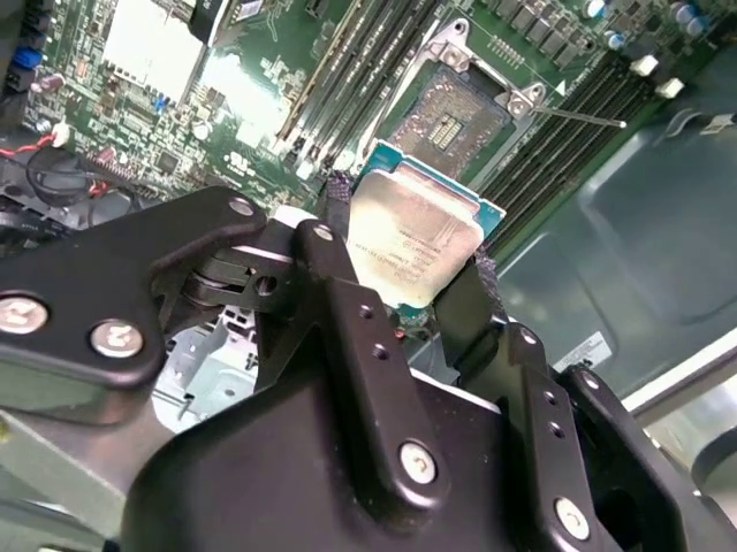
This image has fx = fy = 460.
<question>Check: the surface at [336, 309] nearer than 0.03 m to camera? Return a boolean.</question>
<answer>False</answer>
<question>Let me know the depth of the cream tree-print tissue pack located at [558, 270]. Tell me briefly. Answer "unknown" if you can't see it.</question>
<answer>unknown</answer>
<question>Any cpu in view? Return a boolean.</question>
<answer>True</answer>
